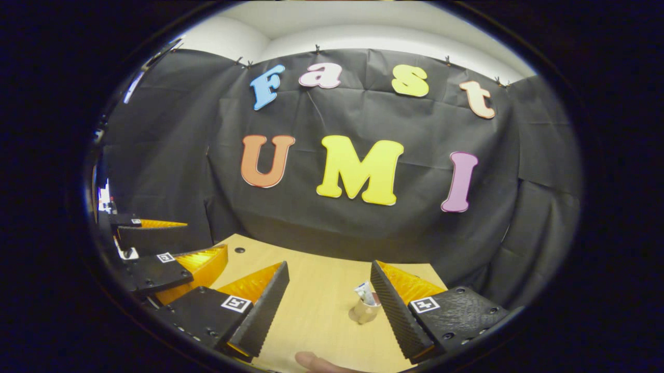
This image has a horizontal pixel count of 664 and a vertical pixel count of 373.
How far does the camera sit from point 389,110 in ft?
2.23

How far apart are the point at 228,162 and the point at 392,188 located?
2.988 ft

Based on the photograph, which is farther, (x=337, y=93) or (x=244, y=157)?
(x=244, y=157)

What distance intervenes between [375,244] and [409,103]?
2.643 feet

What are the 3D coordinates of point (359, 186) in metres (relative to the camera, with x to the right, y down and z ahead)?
(0.115, -0.027, 0.730)

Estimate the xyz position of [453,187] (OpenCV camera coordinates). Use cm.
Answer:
(54.5, -2.5, 61.0)

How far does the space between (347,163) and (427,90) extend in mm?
637

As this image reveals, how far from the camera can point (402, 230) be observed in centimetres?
69.6

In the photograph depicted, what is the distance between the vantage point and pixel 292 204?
0.80 meters

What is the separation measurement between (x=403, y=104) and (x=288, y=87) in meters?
0.65

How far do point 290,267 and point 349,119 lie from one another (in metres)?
0.81

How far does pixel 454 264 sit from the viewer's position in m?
0.66

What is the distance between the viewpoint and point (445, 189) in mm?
624

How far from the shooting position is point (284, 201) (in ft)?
2.65

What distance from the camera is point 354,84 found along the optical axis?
0.69 m

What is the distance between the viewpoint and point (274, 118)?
0.81 m

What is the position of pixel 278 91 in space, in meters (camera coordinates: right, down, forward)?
(-0.325, -0.678, 0.781)

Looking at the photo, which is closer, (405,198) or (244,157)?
(405,198)

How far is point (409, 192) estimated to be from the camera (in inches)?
26.53

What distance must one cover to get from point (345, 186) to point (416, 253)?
525mm
